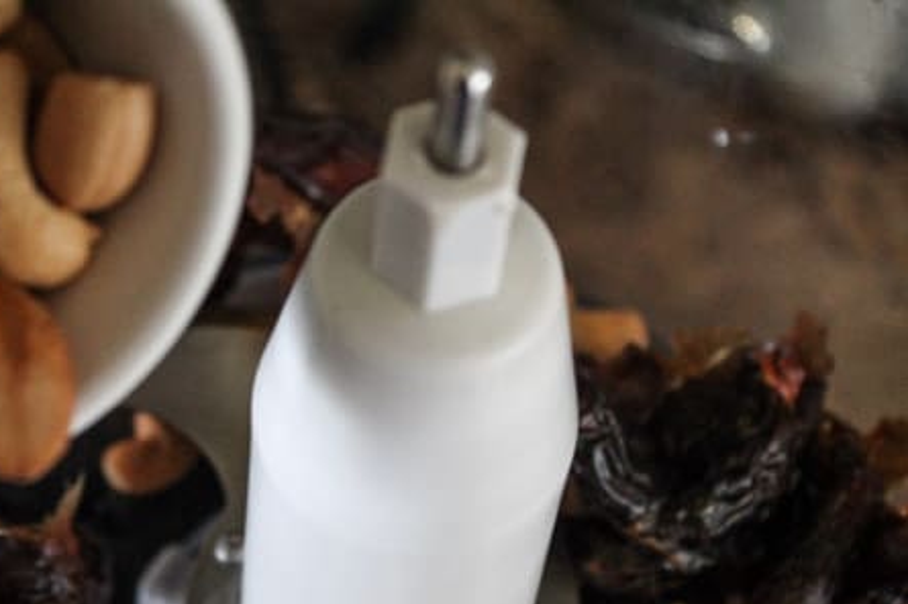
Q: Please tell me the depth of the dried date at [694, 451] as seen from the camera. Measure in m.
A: Around 0.349 m.
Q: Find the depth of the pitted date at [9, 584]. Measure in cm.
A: Around 35.6 cm.
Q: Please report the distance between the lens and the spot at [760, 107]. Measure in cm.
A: Around 51.5 cm.
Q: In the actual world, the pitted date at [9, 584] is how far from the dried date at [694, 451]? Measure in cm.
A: Around 10.3 cm.
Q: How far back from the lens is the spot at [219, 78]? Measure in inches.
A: Around 10.8 in.
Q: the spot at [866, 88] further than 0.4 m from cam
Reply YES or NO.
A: YES.
